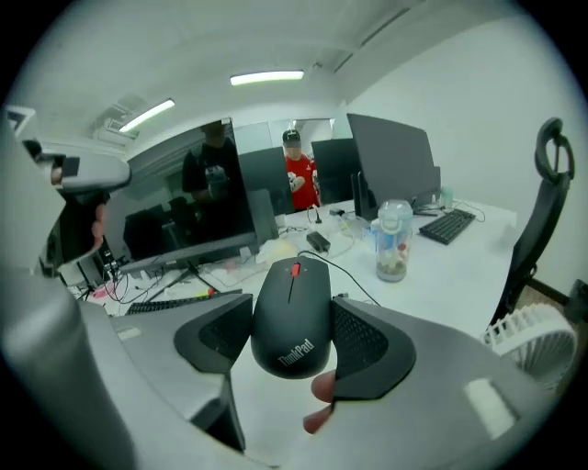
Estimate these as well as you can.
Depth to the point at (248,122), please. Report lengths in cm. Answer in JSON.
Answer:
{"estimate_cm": 217.4}
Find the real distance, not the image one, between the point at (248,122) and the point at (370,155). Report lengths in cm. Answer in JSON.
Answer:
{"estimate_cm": 275.8}
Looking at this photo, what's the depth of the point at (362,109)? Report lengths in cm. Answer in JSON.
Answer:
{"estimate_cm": 190.5}
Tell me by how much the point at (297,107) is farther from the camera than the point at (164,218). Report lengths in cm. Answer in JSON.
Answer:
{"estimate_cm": 192.8}
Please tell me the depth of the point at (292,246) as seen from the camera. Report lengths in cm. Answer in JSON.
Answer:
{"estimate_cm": 45.6}
